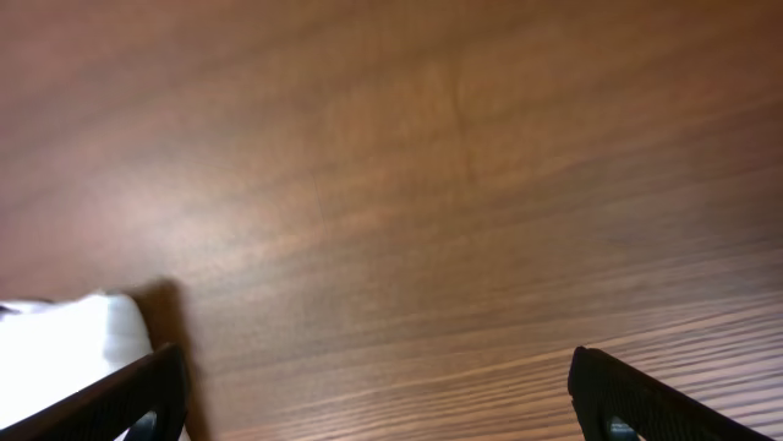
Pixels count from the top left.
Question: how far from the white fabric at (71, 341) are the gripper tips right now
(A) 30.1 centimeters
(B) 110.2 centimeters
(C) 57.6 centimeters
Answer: A

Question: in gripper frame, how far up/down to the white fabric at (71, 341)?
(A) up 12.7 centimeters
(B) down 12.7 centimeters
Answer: B

